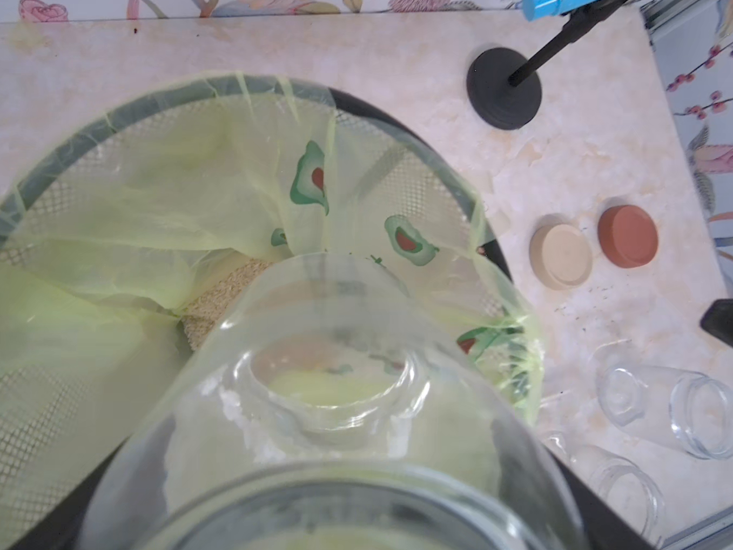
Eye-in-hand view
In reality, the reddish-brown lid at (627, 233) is 86 mm wide.
